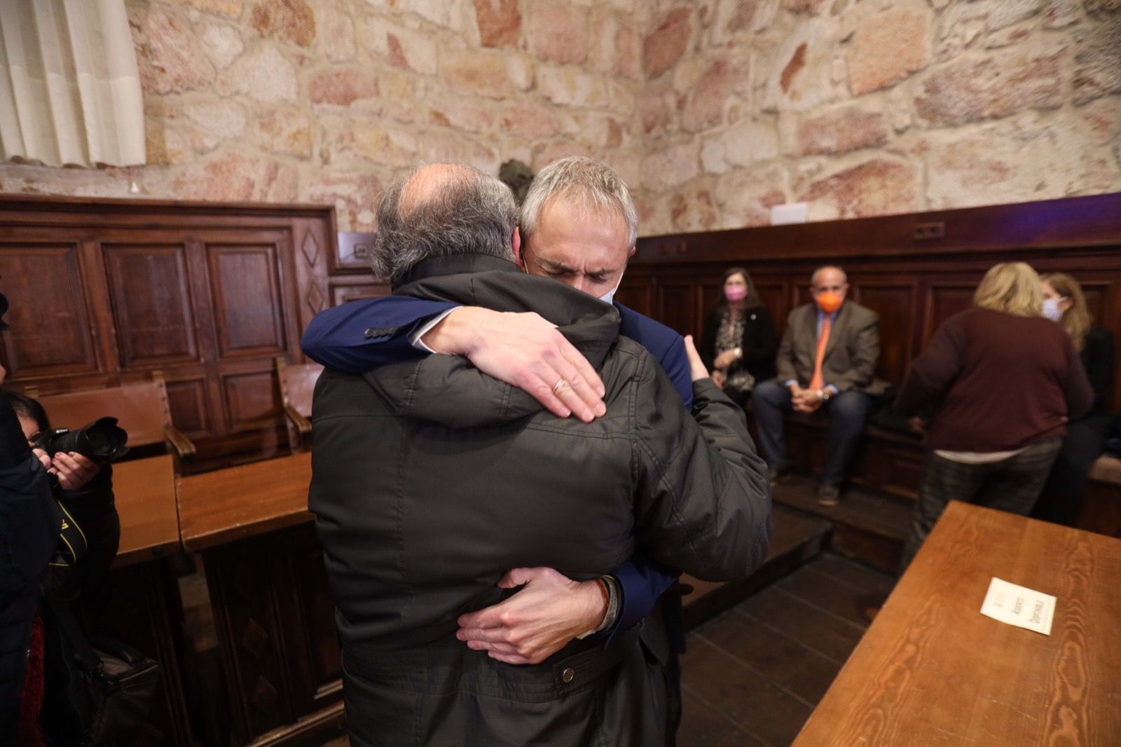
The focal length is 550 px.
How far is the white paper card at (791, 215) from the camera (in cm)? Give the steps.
Opposite edges: (769, 215), (808, 212)
Real span: about 28.1 cm
Span in the image = sqrt((808 - 769)^2 + (215 - 212)^2) = 39 px
Distance from the camera = focal length * real span / span in the image = 550 * 28.1 / 39 = 396.3 cm
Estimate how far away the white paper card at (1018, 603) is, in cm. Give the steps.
Opposite edges: (984, 596), (1053, 618)
Real span: about 16.9 cm
Span in the image = sqrt((1053 - 984)^2 + (618 - 596)^2) = 72 px
Distance from the camera = focal length * real span / span in the image = 550 * 16.9 / 72 = 129.1 cm
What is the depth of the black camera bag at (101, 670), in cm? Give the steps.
Opposite edges: (59, 600), (59, 746)
Real span: about 33.3 cm
Span in the image = 746 - 600 = 146 px
Distance from the camera = focal length * real span / span in the image = 550 * 33.3 / 146 = 125.4 cm
